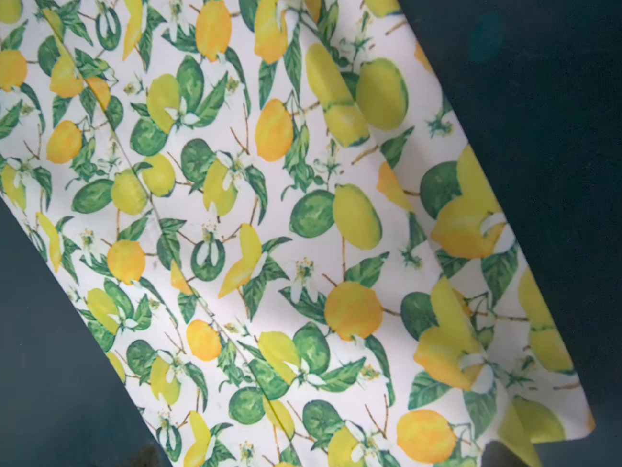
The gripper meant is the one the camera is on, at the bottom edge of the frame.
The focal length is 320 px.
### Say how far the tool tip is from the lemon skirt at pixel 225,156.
12.9 cm away.

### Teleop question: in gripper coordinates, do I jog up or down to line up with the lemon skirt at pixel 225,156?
You'd move up.

